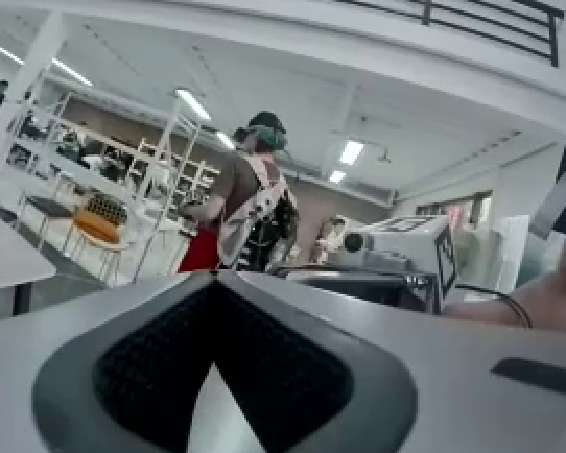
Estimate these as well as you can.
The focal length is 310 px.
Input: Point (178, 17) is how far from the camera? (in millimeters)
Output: Approximately 2306 millimeters
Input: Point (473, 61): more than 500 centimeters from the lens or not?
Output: No
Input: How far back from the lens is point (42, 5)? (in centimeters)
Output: Approximately 238.0 centimeters
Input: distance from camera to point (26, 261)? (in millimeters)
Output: Approximately 687 millimeters
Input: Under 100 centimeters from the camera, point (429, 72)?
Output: No
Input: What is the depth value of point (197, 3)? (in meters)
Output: Approximately 2.212 meters
